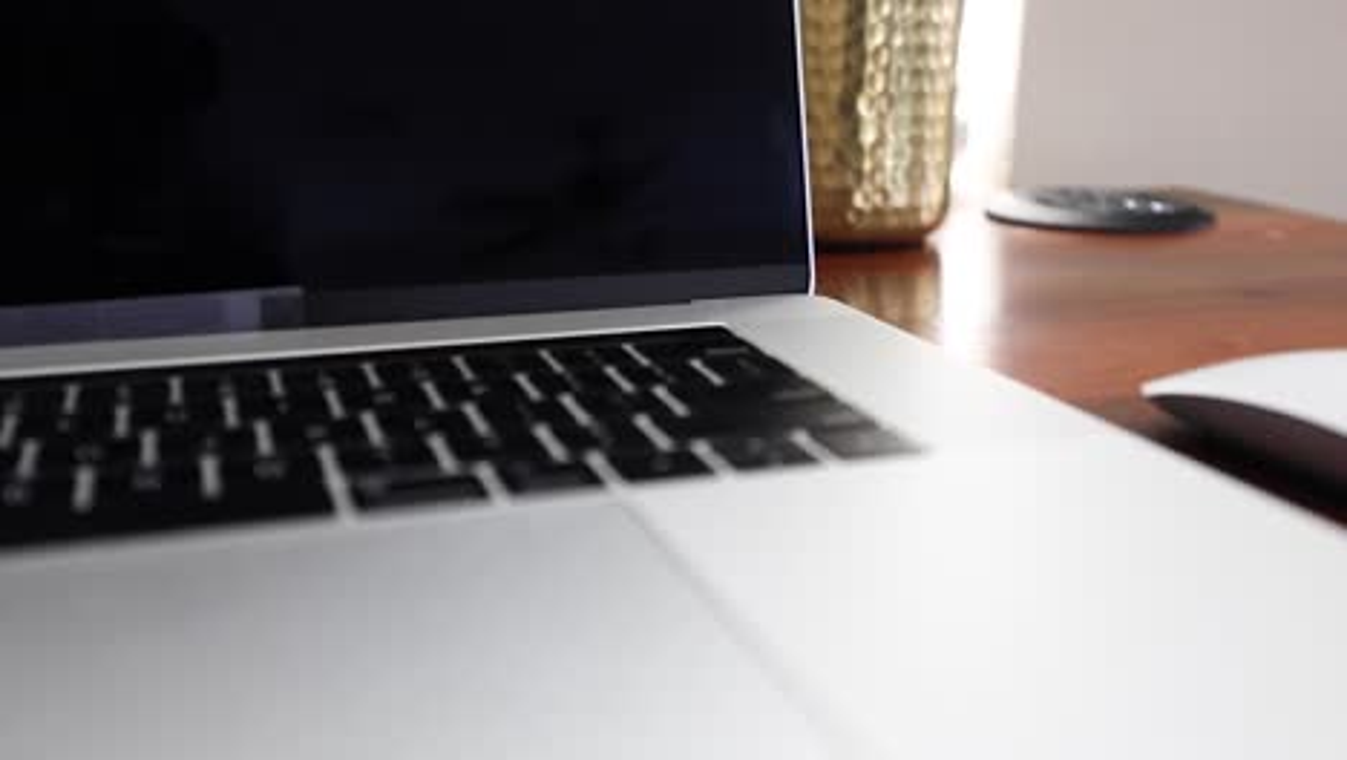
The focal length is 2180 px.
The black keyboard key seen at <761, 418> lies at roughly 474mm from the camera.
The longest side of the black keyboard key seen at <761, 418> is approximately 44mm.
